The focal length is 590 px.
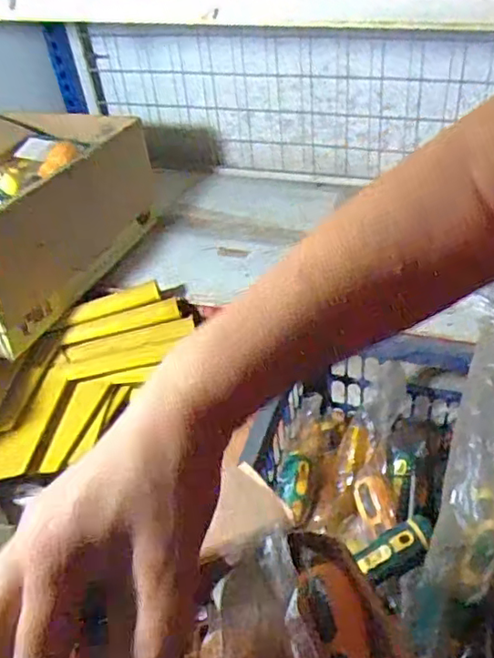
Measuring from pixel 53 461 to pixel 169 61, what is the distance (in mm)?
663

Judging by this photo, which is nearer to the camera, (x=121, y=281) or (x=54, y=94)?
(x=121, y=281)

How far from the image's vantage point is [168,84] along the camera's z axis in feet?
3.354

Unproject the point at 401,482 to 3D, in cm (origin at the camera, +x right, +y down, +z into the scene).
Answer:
(15.1, 15.0, 57.3)

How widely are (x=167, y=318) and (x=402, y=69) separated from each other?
0.574 metres

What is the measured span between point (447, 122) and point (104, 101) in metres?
0.596

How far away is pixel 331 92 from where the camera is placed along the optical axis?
39.72 inches

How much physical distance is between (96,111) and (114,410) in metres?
0.592

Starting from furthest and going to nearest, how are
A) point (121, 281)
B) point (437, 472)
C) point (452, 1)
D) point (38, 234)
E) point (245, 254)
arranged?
point (245, 254) → point (121, 281) → point (38, 234) → point (437, 472) → point (452, 1)

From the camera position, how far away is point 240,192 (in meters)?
1.032

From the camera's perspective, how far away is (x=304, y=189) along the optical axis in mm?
1061

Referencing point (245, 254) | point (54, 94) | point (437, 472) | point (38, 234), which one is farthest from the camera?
point (54, 94)

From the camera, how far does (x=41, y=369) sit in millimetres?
748

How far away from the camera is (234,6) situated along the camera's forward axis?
575 millimetres

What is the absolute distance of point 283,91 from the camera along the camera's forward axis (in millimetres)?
1025

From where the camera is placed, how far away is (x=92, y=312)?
787mm

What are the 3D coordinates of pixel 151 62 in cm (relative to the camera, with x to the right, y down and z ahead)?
(-15.6, -44.2, 98.4)

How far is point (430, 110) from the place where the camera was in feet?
3.211

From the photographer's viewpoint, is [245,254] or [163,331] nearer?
[163,331]

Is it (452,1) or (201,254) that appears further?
(201,254)

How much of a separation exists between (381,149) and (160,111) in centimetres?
40.1

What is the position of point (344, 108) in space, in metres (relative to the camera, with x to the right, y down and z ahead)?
(0.173, -0.389, 1.027)

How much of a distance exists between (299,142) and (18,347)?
2.071 ft
